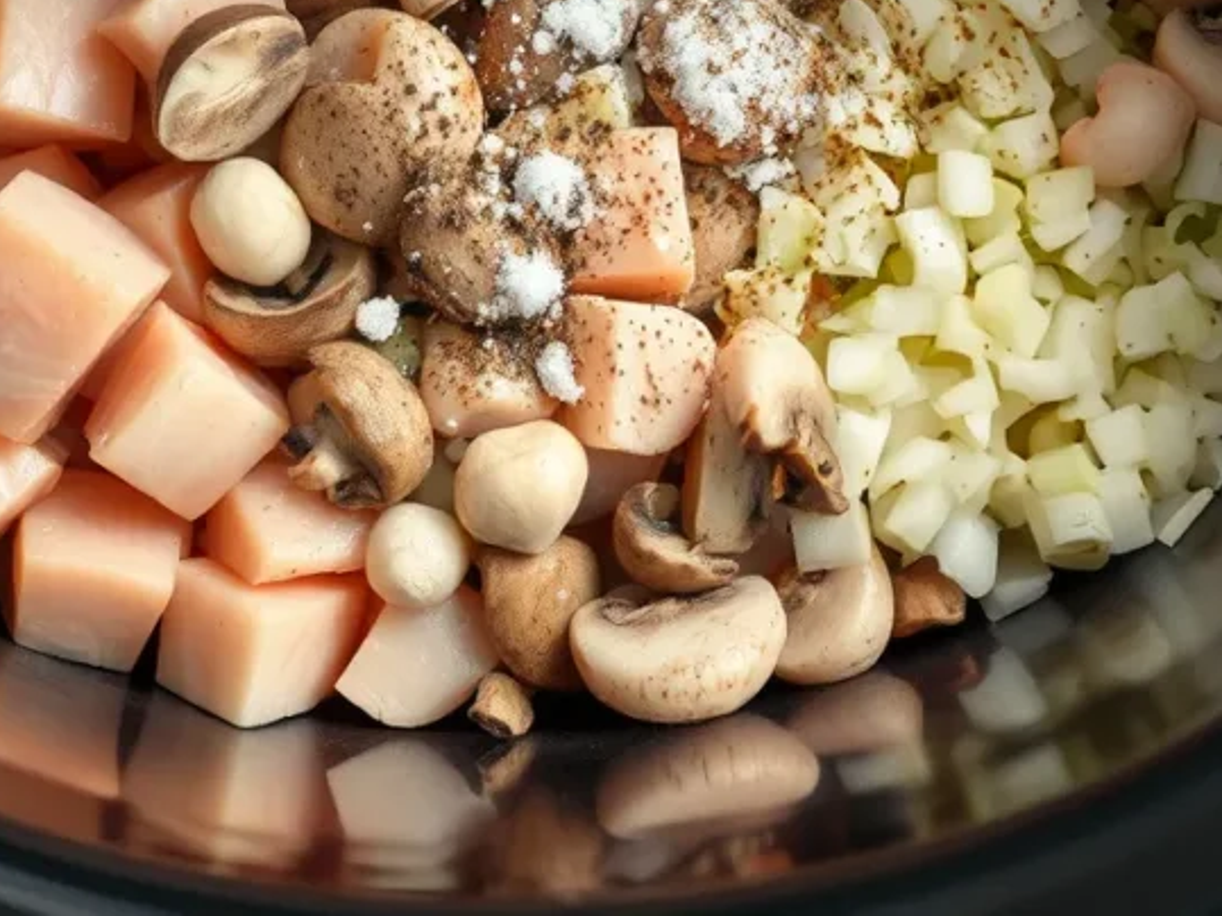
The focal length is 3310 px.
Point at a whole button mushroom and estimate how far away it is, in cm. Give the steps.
Location: (681, 649)
Endpoints: (579, 660), (785, 638)
Size in pixels = sqrt((785 - 579)**2 + (660 - 638)**2) = 207 px
Actual size ~ 2.6 cm
Distance = focal length * actual size / size in pixels = 3310 * 2.6 / 207 = 41.6 cm
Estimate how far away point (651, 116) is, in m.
0.448
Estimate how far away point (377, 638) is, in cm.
43.2
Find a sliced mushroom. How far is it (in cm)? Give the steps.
Location: (377, 121)
Endpoints: (325, 227), (422, 23)
Size in pixels = sqrt((422 - 325)**2 + (227 - 23)**2) = 226 px
Actual size ~ 3.0 cm
Distance = focal length * actual size / size in pixels = 3310 * 3.0 / 226 = 43.9 cm
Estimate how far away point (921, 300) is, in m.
0.444
